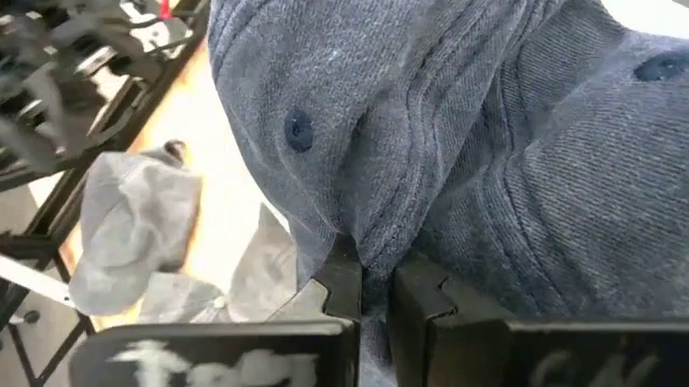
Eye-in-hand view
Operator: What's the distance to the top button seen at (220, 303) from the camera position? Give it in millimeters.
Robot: About 432 millimeters
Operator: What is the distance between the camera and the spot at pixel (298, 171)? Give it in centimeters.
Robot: About 9.8 centimeters
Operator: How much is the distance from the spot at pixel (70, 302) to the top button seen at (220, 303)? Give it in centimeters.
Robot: About 33.1 centimeters
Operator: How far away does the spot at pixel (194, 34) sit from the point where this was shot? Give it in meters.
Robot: About 0.522 meters
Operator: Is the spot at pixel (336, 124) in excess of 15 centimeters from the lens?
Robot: No
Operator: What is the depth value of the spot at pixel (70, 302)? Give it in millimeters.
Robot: About 571 millimeters
